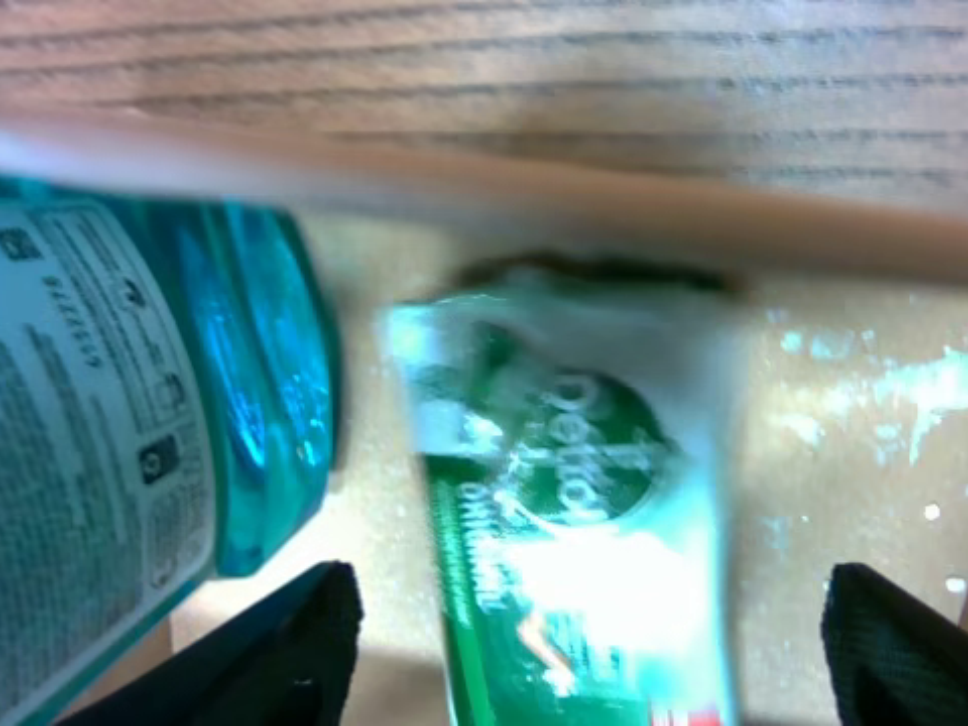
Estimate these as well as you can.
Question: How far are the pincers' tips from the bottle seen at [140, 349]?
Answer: 6.9 cm

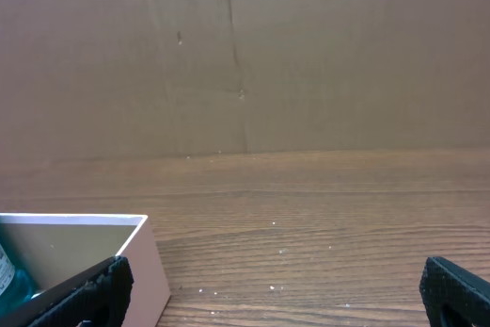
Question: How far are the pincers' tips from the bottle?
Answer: 32.6 cm

